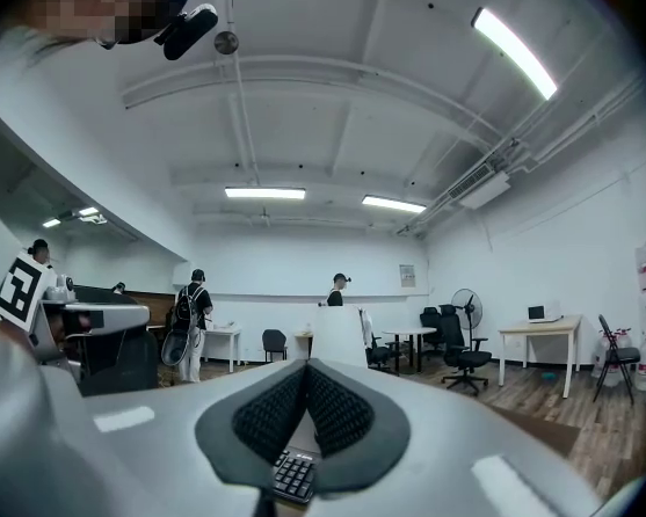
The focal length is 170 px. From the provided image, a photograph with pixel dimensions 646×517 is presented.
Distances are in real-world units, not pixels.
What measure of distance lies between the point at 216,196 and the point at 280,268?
2071mm

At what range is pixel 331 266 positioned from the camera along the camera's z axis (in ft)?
13.304

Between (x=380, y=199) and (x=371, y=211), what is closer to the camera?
(x=380, y=199)

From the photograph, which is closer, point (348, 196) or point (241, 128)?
point (241, 128)

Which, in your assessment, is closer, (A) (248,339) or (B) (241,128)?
(B) (241,128)

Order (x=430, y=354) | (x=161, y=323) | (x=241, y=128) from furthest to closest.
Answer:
(x=430, y=354), (x=161, y=323), (x=241, y=128)

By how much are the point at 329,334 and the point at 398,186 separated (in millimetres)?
3624

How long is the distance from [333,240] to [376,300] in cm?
178.0

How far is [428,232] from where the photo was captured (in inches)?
179.19

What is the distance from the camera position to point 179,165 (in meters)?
2.329

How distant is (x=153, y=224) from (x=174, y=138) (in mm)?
1403

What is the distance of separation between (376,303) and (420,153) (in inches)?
126.57

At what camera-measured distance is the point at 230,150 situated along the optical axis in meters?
2.342

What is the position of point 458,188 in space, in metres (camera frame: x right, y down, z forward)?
(2.431, -1.278, 2.666)

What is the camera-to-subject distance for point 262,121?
6.627 ft

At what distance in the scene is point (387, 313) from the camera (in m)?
4.037

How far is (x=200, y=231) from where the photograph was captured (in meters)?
3.648

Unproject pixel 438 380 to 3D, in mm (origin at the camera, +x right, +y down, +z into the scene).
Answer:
(1851, 1845, 2108)

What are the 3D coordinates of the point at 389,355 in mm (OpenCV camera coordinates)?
(1084, 1524, 2494)

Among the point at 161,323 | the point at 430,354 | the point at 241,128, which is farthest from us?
the point at 430,354

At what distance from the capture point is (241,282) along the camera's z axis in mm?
3572

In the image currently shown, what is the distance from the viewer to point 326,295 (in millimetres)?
3871

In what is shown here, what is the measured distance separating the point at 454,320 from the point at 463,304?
3.885 ft
